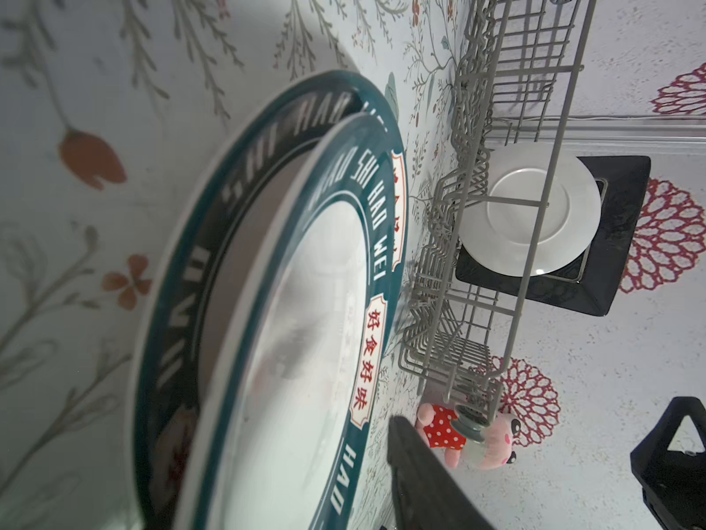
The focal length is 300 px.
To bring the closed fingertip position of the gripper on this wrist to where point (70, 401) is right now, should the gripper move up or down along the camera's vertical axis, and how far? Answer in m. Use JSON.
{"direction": "up", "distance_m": 0.023}

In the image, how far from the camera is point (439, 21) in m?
0.20

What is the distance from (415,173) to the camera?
22.7 cm

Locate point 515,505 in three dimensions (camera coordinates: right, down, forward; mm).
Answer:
(324, 453, 633)

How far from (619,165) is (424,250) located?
340 mm

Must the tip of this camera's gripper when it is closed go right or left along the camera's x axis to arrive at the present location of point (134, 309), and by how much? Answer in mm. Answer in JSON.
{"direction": "left", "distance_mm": 41}

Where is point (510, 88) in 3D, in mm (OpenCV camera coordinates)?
(265, -281, 529)

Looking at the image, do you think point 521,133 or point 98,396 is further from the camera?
point 521,133

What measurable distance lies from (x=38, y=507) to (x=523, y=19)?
21.93 inches

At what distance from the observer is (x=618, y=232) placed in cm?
42.2

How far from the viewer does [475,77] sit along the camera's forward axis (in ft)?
0.90

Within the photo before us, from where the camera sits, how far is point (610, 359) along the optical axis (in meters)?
0.59

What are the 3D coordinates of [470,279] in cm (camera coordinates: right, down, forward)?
(20.3, 2.5, 54.6)

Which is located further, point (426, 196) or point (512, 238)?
point (512, 238)

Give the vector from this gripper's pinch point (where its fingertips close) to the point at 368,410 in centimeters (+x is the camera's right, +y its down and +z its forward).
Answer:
(1.8, 3.7, 9.5)

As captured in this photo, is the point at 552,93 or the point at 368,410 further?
the point at 552,93

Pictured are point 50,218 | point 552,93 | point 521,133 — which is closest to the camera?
point 50,218

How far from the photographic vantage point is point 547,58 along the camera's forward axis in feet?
1.49

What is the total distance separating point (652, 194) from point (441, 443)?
57.8 centimetres

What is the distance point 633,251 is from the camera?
591 millimetres

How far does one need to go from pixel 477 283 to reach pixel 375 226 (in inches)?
17.40

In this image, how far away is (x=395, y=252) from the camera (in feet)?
0.59

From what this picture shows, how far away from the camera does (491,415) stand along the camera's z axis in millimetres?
249

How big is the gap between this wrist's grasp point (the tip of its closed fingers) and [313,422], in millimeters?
45

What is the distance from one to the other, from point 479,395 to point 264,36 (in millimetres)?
292

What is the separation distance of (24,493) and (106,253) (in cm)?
4.6

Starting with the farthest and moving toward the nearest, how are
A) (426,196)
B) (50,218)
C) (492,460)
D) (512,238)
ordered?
1. (492,460)
2. (512,238)
3. (426,196)
4. (50,218)
